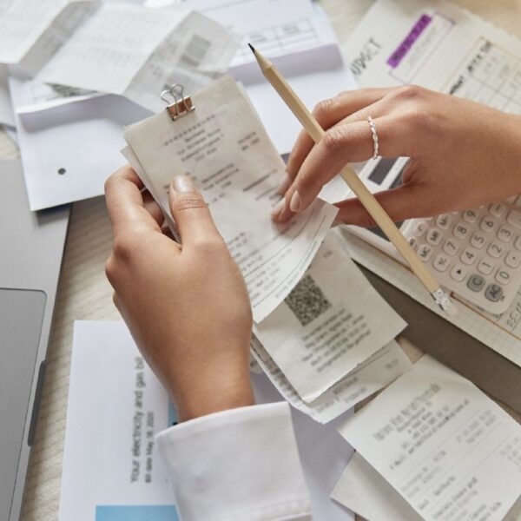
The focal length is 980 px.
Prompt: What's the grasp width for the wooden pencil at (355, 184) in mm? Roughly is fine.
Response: roughly 6 mm

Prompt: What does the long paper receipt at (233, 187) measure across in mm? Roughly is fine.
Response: roughly 74 mm

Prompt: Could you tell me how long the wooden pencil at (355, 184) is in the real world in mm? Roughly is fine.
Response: roughly 196 mm

